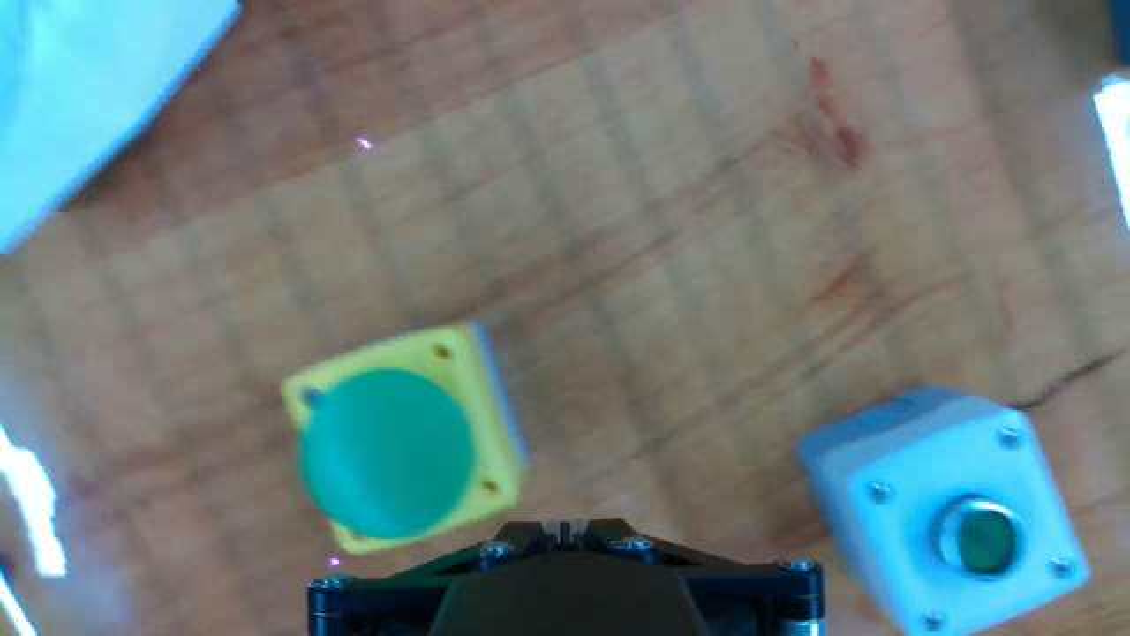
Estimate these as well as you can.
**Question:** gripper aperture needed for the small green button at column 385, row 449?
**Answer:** 6 cm

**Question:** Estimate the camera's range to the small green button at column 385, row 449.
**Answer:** 28 cm

